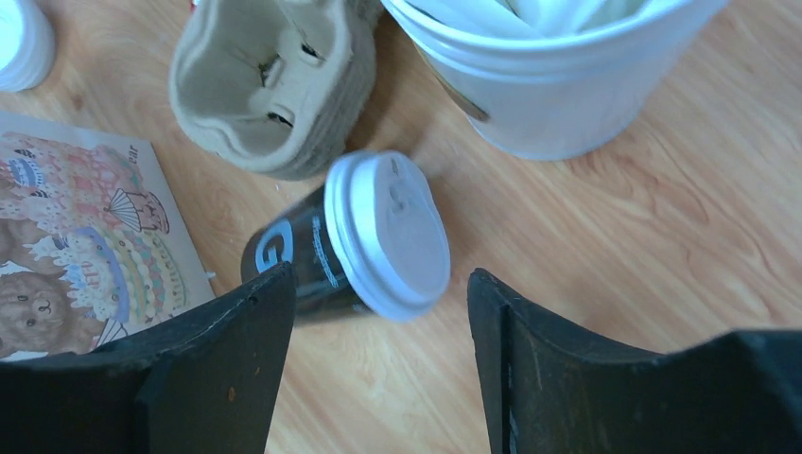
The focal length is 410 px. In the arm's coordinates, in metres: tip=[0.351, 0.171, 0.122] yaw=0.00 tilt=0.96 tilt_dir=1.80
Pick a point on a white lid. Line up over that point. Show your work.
White lid: pixel (385, 229)
Where the gripper would land: (406, 268)
Error right in the picture ≈ -0.008 m
Error up in the picture ≈ 0.017 m
Picture right, in the arm's axes = (cos(yaw), sin(yaw)) = (cos(0.00), sin(0.00)) = (1.000, 0.000)
Picture up, in the arm's axes = (-sin(yaw), cos(yaw)) = (0.000, 1.000)
Move = error right × picture right + error up × picture up = -0.008 × (1.000, 0.000) + 0.017 × (0.000, 1.000) = (-0.008, 0.017) m
New position = tip + move = (0.351, 0.171) + (-0.008, 0.017) = (0.343, 0.188) m
Distance to move = √((-0.008)² + 0.017²) = 0.019 m
Lined up to begin with (within 0.02 m)? 0.019 < 0.02, so yes
